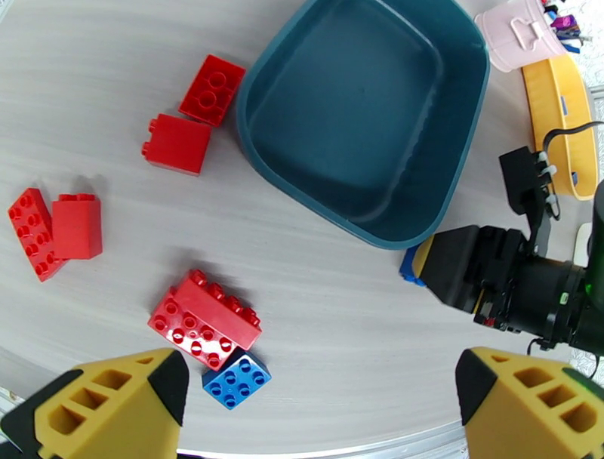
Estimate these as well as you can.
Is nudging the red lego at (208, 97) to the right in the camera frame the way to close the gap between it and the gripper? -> yes
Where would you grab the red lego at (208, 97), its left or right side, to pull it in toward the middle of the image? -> right
